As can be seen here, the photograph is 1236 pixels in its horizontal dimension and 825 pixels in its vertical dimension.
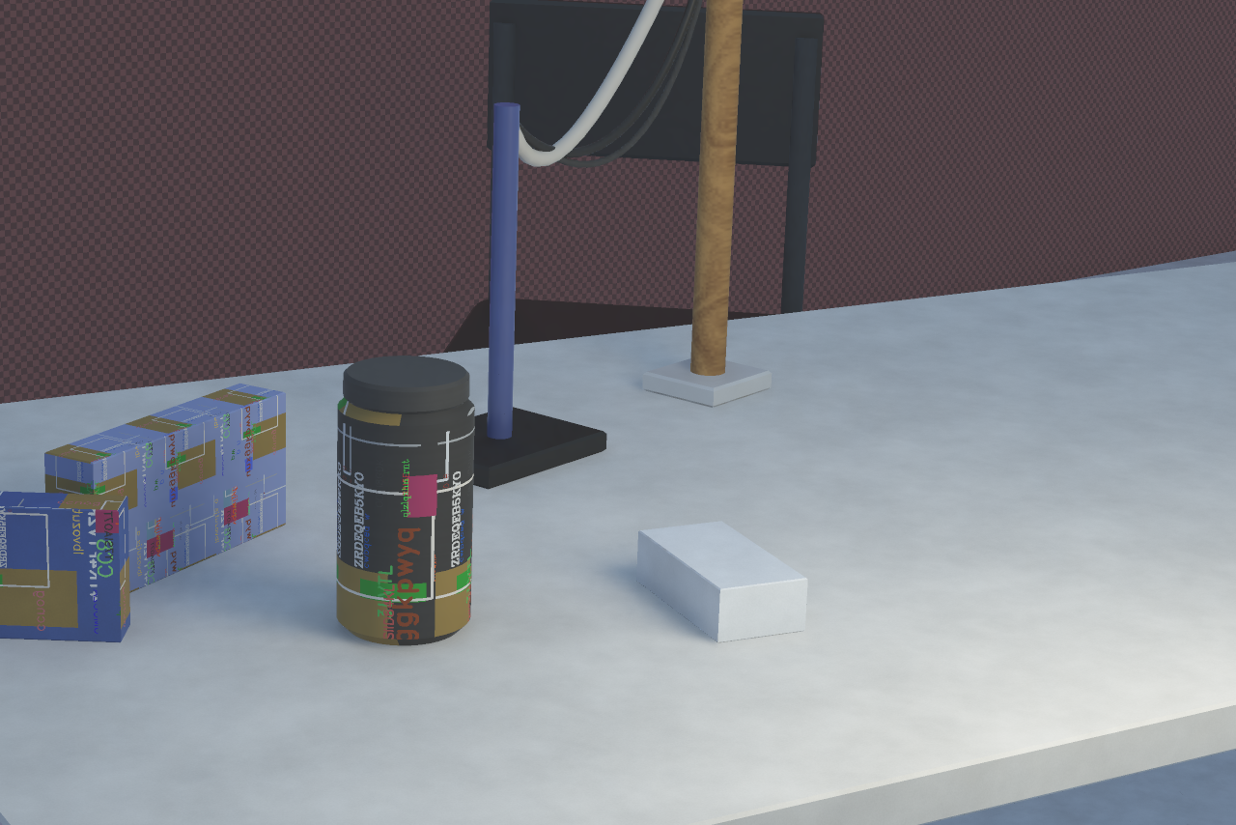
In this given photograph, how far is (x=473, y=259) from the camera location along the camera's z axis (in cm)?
460.1

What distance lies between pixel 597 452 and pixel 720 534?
269 mm

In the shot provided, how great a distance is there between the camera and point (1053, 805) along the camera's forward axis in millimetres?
3033

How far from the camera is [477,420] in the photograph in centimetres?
180.0

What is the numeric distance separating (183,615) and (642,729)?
0.293 meters

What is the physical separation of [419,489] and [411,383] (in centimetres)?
5.7

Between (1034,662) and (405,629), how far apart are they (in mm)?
348

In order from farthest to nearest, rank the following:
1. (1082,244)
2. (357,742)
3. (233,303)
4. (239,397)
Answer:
(1082,244) → (233,303) → (239,397) → (357,742)

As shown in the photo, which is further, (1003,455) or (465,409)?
(1003,455)

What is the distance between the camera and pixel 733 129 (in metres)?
1.886

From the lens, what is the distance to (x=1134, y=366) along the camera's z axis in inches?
81.08

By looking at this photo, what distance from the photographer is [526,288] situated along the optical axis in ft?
15.398

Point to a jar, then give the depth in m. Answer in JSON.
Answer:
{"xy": [405, 499], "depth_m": 1.401}

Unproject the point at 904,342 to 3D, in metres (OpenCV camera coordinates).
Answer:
(0.232, -0.057, 2.108)

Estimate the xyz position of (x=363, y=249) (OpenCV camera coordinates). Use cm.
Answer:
(-43.6, -27.9, 444.7)

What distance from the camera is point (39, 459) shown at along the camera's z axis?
173.0 cm

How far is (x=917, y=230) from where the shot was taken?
17.398ft

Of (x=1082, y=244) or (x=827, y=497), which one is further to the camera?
(x=1082, y=244)
